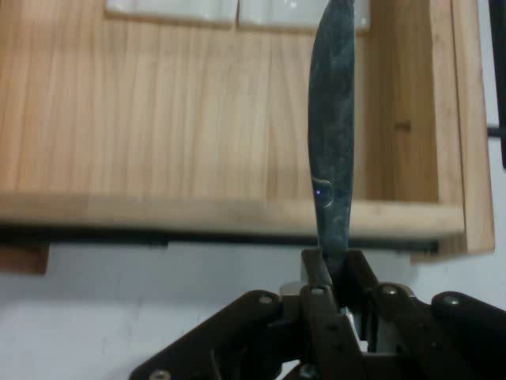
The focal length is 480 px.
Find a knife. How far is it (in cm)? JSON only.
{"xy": [332, 142], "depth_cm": 17.0}
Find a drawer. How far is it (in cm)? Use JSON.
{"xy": [158, 119], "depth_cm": 40.9}
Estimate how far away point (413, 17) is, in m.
0.360
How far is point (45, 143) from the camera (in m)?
0.403
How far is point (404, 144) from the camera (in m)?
0.363
